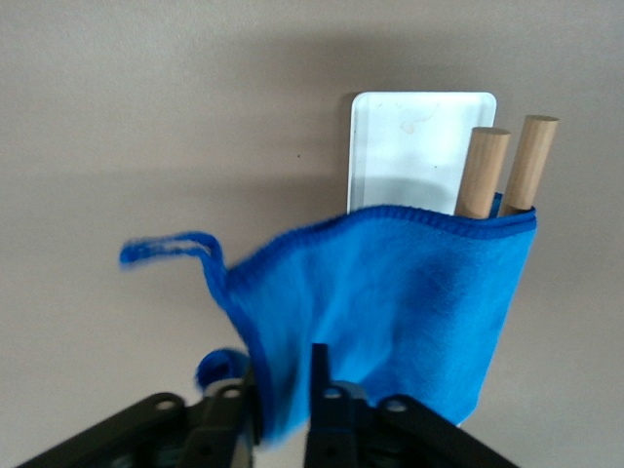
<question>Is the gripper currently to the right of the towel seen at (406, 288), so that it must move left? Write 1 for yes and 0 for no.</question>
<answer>0</answer>
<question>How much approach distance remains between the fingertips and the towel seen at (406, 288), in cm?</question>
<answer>3.0</answer>
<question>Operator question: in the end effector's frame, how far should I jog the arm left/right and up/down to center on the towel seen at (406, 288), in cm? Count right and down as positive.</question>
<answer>5.6, -3.5</answer>
